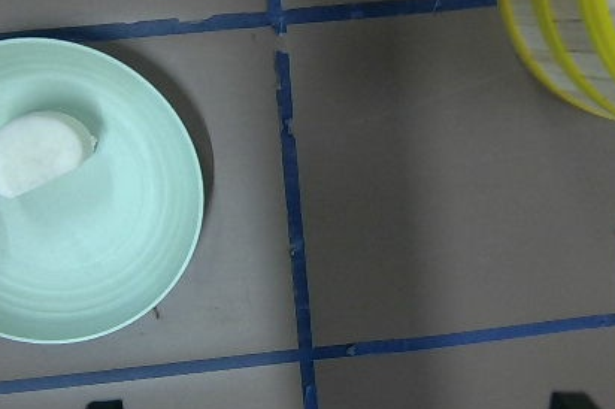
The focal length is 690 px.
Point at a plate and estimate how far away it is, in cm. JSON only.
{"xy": [67, 261], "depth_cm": 47.1}
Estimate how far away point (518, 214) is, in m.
0.487
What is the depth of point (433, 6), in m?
0.454
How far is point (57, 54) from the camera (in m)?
0.427
